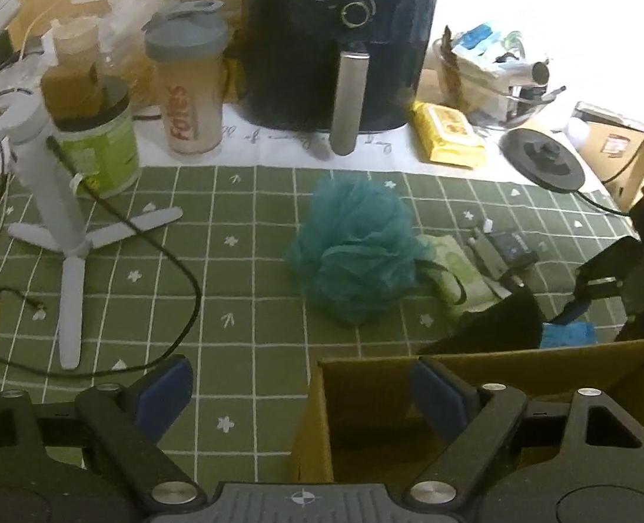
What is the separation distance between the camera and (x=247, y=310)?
40.6 cm

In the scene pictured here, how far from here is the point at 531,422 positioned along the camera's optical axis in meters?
0.088

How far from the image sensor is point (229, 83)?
64.6cm

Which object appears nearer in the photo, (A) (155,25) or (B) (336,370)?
(B) (336,370)

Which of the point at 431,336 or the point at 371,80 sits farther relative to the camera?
the point at 371,80

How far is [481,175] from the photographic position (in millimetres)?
588

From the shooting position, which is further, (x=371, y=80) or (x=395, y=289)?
(x=371, y=80)

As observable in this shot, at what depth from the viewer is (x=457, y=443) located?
0.245ft

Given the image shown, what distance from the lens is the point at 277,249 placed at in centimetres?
45.4

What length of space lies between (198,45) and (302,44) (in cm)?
13.3

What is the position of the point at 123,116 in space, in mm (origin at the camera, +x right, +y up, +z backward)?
(-211, 156, -418)

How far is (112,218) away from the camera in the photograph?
45.3 centimetres

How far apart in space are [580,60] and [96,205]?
105.5cm

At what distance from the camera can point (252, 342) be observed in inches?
15.17

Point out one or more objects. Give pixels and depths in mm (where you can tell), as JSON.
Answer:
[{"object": "yellow pack", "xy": [448, 136], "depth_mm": 570}, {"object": "white tripod", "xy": [53, 200], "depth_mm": 320}, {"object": "shaker bottle", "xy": [189, 89], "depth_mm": 437}, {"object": "pouf", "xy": [354, 253], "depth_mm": 365}, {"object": "air fryer", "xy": [342, 30], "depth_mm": 455}, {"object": "sponge", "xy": [501, 324]}]

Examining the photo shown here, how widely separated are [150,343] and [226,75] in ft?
1.568

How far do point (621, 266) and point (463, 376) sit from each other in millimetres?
241

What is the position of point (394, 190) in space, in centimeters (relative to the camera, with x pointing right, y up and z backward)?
(9.1, 8.9, -53.8)
